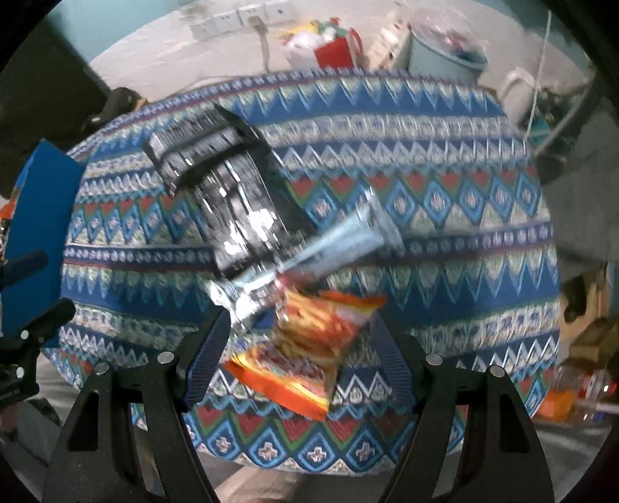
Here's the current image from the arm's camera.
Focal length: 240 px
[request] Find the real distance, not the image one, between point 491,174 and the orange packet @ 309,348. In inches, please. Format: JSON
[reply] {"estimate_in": 9.2}
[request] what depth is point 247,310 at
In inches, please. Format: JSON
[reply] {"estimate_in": 6.6}
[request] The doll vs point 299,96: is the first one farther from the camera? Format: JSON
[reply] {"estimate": null}
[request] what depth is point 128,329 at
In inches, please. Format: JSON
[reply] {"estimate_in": 7.6}
